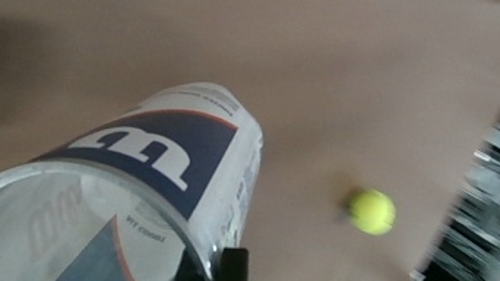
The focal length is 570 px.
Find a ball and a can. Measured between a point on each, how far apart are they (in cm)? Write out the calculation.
Ball: pixel (370, 210), depth ~ 88.0 cm
Can: pixel (78, 234), depth ~ 18.8 cm
Difference across the image ~ 28.2 cm
Depth difference = 88.0 - 18.8 = 69.2 cm
Straight-line distance = sqrt(difference across the image**2 + depth difference**2) = sqrt(28.2**2 + 69.2**2) = 74.7 cm
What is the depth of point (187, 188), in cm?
15.1
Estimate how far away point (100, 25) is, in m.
0.408
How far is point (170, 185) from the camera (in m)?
0.147
